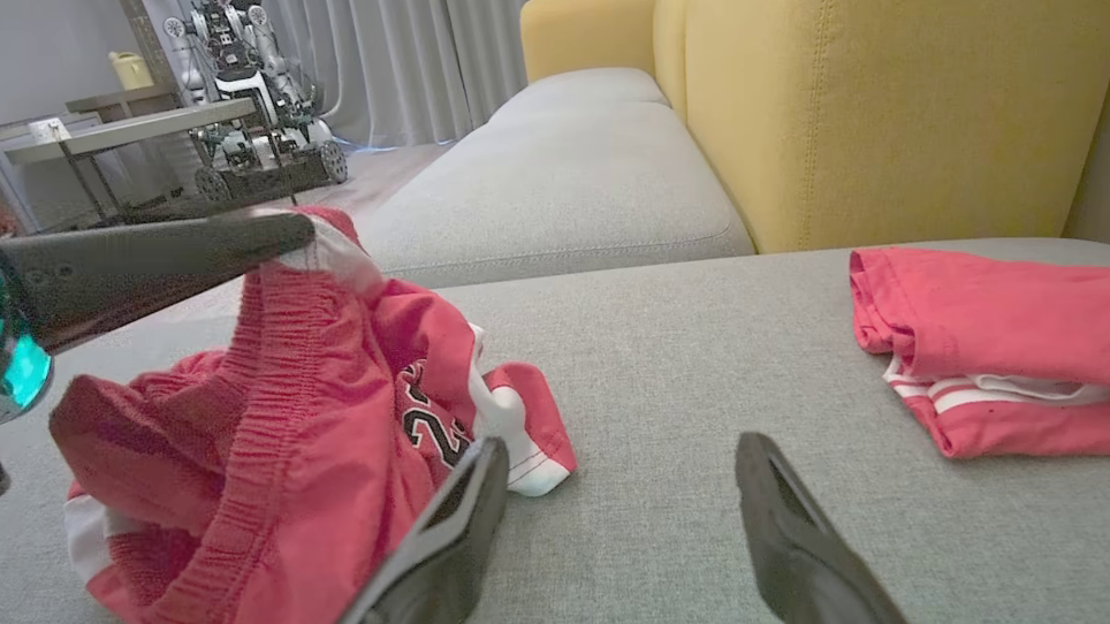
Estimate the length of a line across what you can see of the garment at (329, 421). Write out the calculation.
Real size ≈ 18.3 cm
Opposite edges: (94, 596), (465, 321)
Size in pixels = √((465 − 94)² + (596 − 321)²) = 462 px
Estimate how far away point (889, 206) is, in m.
0.586
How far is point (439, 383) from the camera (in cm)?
22.0
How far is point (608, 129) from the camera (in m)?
1.098
